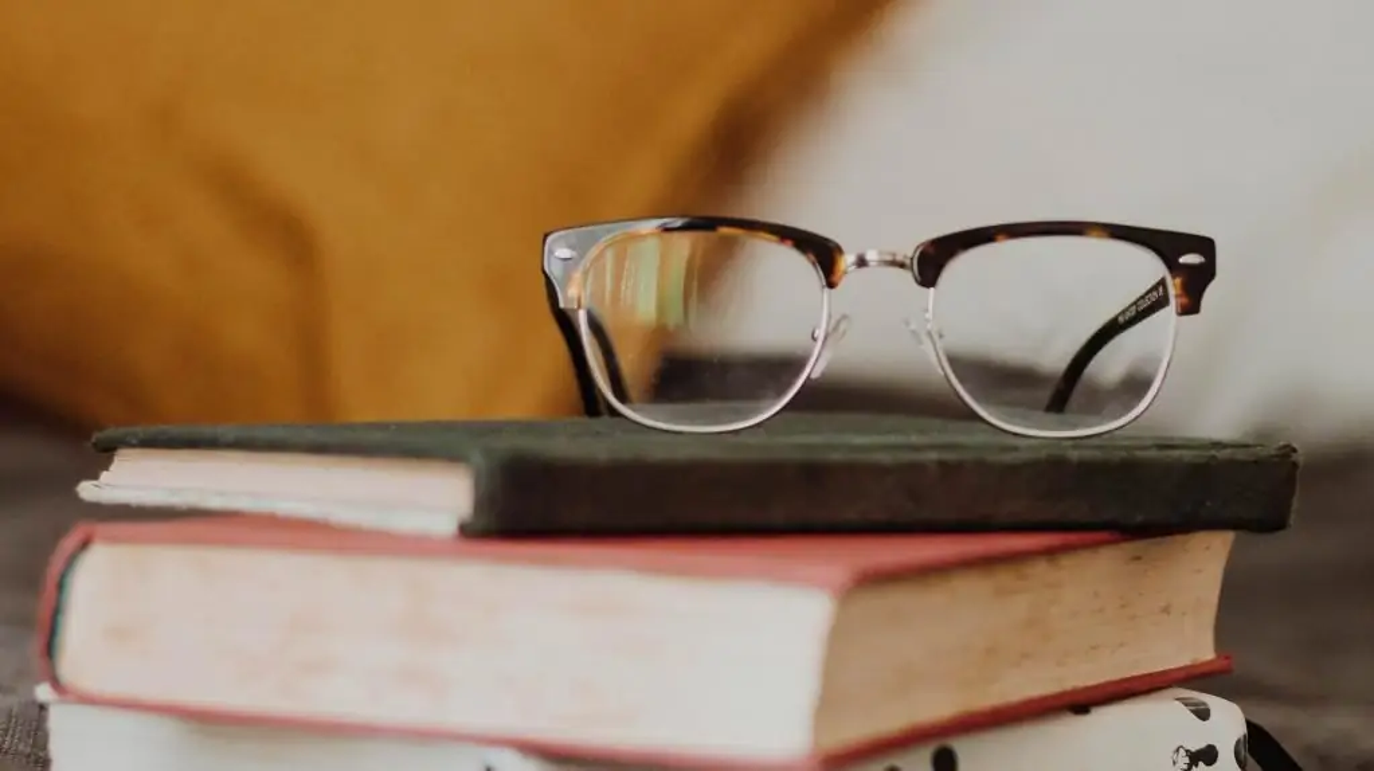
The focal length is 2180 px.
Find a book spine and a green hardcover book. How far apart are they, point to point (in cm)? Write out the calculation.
Book spine: pixel (861, 497), depth ~ 36.9 cm
Green hardcover book: pixel (699, 478), depth ~ 36.1 cm
Gap across the image ~ 2.8 cm
Depth gap = 36.9 - 36.1 = 0.8 cm
Total distance = sqrt(gap across the image**2 + depth gap**2) = sqrt(2.8**2 + 0.8**2) = 2.9 cm
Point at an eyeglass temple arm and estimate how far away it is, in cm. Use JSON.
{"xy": [1106, 339], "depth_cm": 51.1}
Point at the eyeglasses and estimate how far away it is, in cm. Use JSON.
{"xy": [781, 321], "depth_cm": 53.4}
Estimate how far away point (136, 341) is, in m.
0.556
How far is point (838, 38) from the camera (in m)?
0.544
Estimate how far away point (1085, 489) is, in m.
0.384
